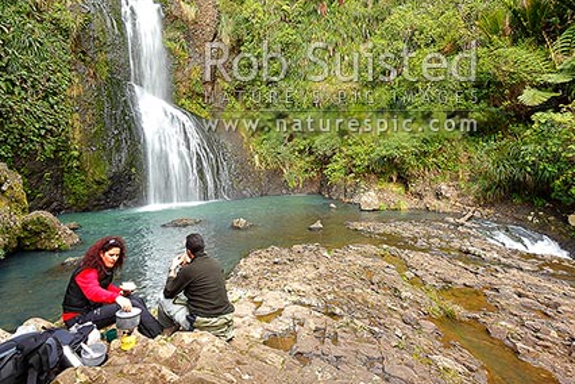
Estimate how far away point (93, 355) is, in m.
2.492
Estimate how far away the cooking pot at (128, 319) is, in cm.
300.9
